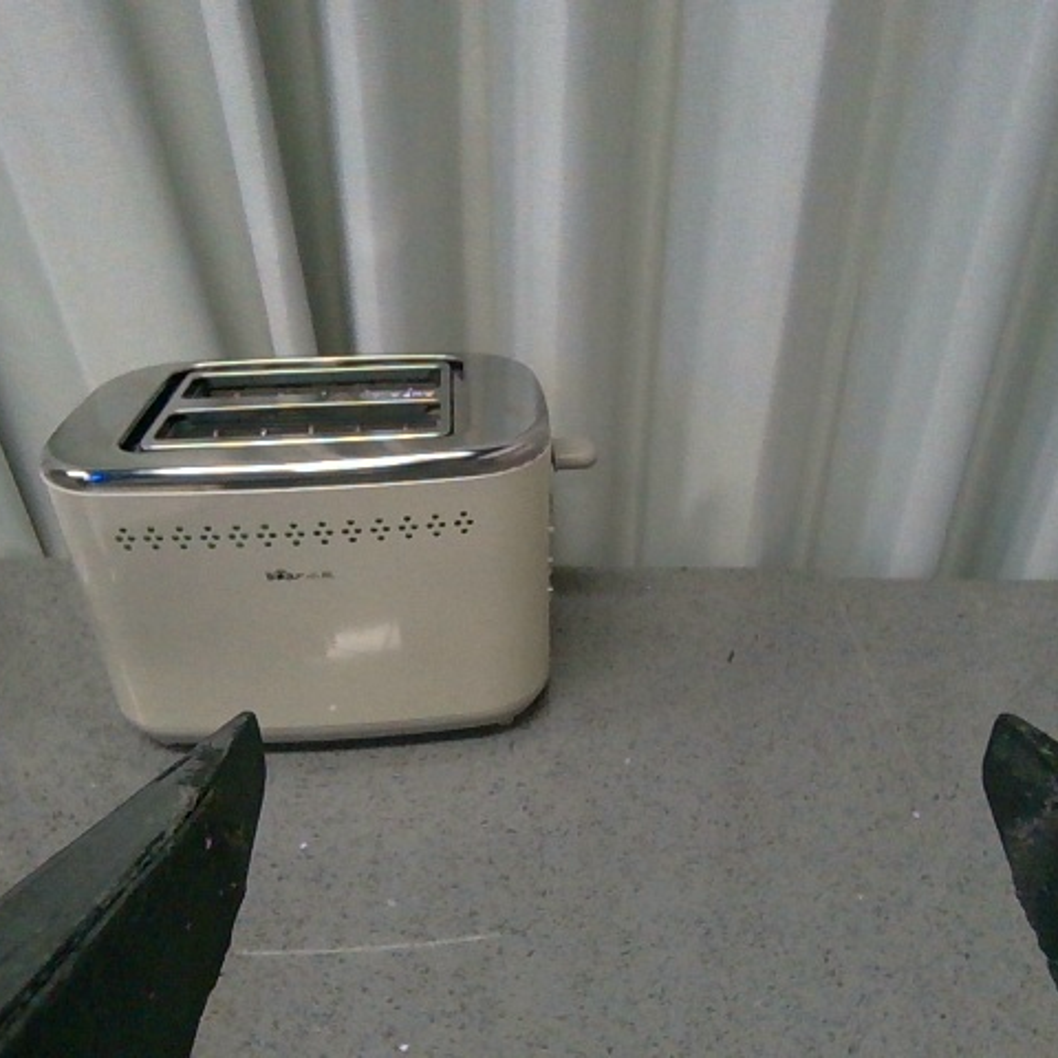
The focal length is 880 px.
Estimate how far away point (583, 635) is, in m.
0.595
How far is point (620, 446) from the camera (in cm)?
65.9
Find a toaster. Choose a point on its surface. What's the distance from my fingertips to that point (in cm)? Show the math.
Where the fingertips would meet: pixel (603, 737), depth ≈ 10.0 cm
Toaster: pixel (305, 541), depth ≈ 42.2 cm
Forward = object depth - fingertip depth = 42.2 - 10.0 = 32.2 cm
Right of the fingertips ≈ -11.8 cm
Down from the fingertips ≈ -2.2 cm
Distance = sqrt(forward^2 + right^2 + down^2) = sqrt(32.2^2 + (-11.8)^2 + (-2.2)^2) = 34.4 cm
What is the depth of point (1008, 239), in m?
0.536
